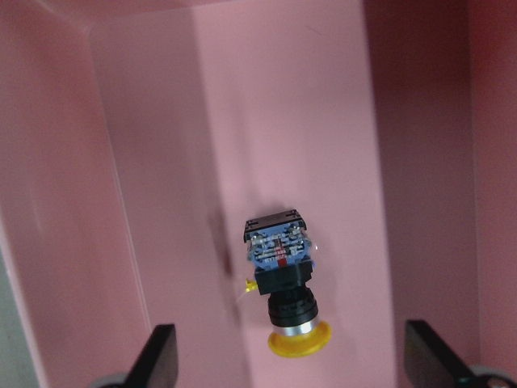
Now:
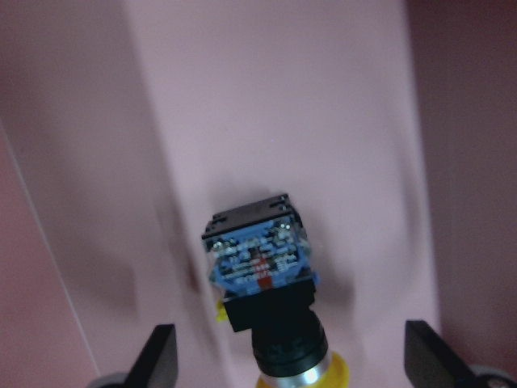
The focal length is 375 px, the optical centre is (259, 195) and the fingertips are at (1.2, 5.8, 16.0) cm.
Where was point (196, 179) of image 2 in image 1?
[238, 198]
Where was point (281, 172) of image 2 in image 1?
[293, 195]
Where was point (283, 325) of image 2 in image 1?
[291, 292]
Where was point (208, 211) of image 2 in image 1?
[244, 218]
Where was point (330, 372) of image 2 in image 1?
[318, 330]
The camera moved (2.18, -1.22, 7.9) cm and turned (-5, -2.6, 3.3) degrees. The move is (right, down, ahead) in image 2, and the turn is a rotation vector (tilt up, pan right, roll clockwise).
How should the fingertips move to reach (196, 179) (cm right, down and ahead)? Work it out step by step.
In image 1: (238, 198)
Lens distortion: small
Without the rotation = (238, 198) rotated by (5, 2.6, -3.3) degrees = (254, 166)
Disparity in x = 254 - 196 = 58 px
Pixels from centre = 254 - 259 = -5 px
Depth = (focal length · move right - pixels from centre · move ahead) / disparity = (375 · 2.18 - (-5) · 7.9) / 58 = (817.5 - (-39.5)) / 58 = 857 / 58 = 14.8 cm
Right of the camera = (x - centre x) · depth / focal length = (196 - 259) · 14.8 / 375 = -2.5 cm
Down from the camera = (y - centre y) · depth / focal length = (179 - 195) · 14.8 / 375 = -0.6 cm
Offset = (right, down, depth) - fingertips = (-2.5, -0.6, 14.8) - (1.2, 5.8, 16.0) = (-3.7, -6.4, -1.2) cm
Would closing now pinch that exact spot? no
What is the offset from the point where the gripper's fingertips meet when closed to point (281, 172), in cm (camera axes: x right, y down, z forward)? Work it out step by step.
In image 1: (293, 195)
Lens distortion: small
Without the rotation = (293, 195) rotated by (5, 2.6, -3.3) degrees = (309, 160)
Disparity in x = 309 - 281 = 28 px
Pixels from centre = 309 - 259 = 50 px
Depth = (focal length · move right - pixels from centre · move ahead) / disparity = (375 · 2.18 - 50 · 7.9) / 28 = (817.5 - 395) / 28 = 422.5 / 28 = 15.1 cm
Right of the camera = (x - centre x) · depth / focal length = (281 - 259) · 15.1 / 375 = 0.9 cm
Down from the camera = (y - centre y) · depth / focal length = (172 - 195) · 15.1 / 375 = -0.9 cm
Offset = (right, down, depth) - fingertips = (0.9, -0.9, 15.1) - (1.2, 5.8, 16.0) = (-0.3, -6.7, -0.9) cm
Would closing now pinch that exact spot? no
